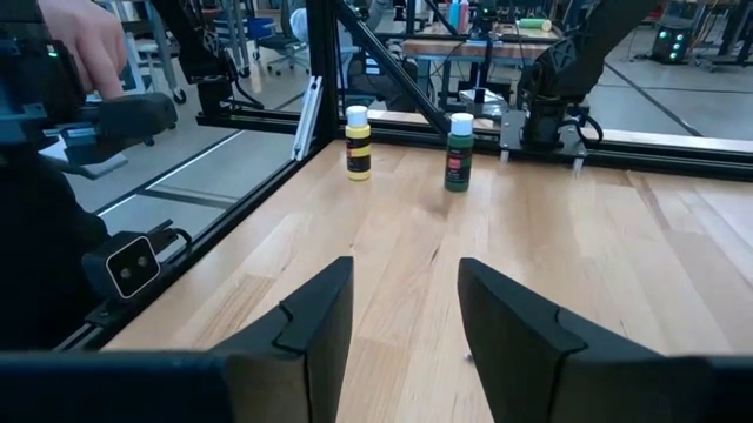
Operator: If the gripper visits the green bottle near [458, 153] and then comes home, is the outward part of the trip rightward as seen from the wrist camera?
Robot: Yes.
Operator: If someone wants to set a spoon beside the green bottle near [458, 153] on the side opposite the gripper, which side, left or right, in the camera's view should they use?
Robot: Right.
